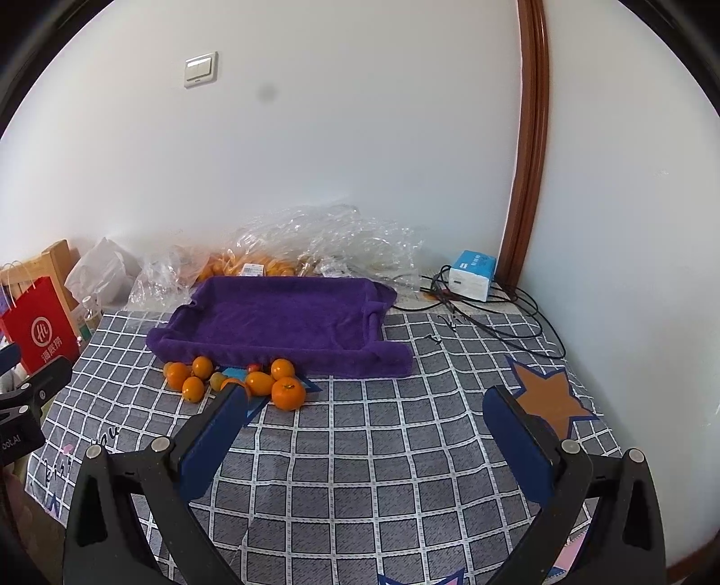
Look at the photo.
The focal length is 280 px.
1. How far into the scene is point (133,341), counting from the camera (cm)? Return JSON.
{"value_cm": 37.5}
2. So how far away from us is point (246,508) in this picture (cm)? Return JSON.
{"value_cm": 20.3}
3. Give the 3D distance separating point (246,508) and point (486,193). I need it in cm. Return JSON.
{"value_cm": 76.4}
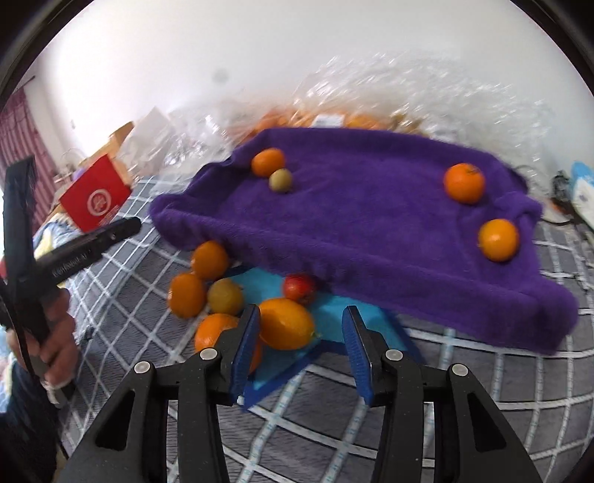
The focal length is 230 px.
4. How far into the scene is point (334,280), counting from the camera (cm)? Return JSON.
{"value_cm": 14.5}
5. So how far away from us is point (300,280) in this picture (cm)? Return JSON.
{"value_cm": 14.6}
6. Give the 3D distance separating point (198,320) and point (171,420). I need it in cm. Return JSON.
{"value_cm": 8.1}
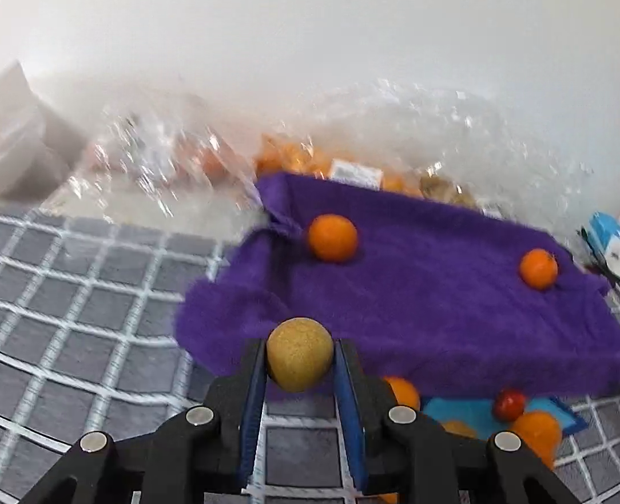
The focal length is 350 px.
7. How far into the scene is point (371,30), counting from the camera (cm)? Return JSON.
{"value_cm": 39.6}
8. So how far away from us is point (517,356) in this picture (cm)? Return JSON.
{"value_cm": 17.7}
9. Give the 3D distance separating point (517,356) and point (454,9). I need it in cm. Return JSON.
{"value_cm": 44.9}
